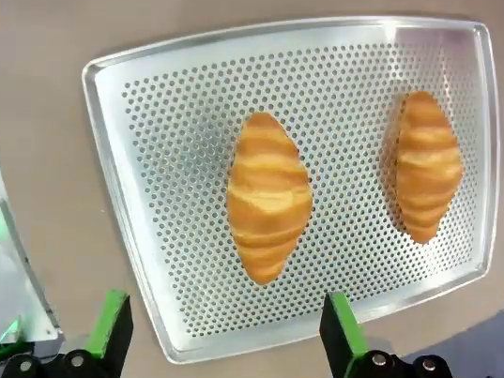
the croissant located at column 268, row 198 physical width (inches):
2.6
length of the croissant located at column 268, row 198 (inches):
5.5
point-to-point distance the croissant located at column 268, row 198–the perforated tray located at column 171, row 102 (inches):
4.4
